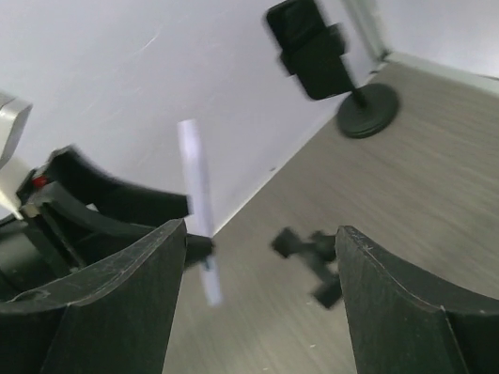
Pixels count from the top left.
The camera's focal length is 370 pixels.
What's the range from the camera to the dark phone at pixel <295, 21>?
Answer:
Somewhere near 45.9cm.
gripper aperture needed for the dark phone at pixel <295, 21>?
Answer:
Maybe 6.5cm.
